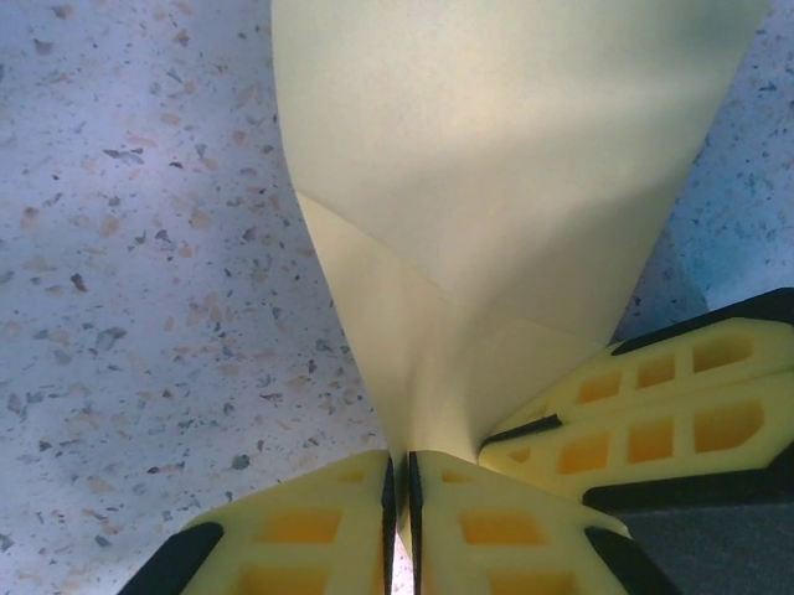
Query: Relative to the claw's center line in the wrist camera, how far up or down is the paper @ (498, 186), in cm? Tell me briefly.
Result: Offset is 4.6 cm up.
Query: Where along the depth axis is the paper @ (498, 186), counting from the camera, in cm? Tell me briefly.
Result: Approximately 10.6 cm.
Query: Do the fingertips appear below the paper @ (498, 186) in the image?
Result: Yes.
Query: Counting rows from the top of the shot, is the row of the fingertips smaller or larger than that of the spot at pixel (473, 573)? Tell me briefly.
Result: The row number is smaller for the fingertips.
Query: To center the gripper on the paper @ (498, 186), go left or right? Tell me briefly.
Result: I'm going with right.
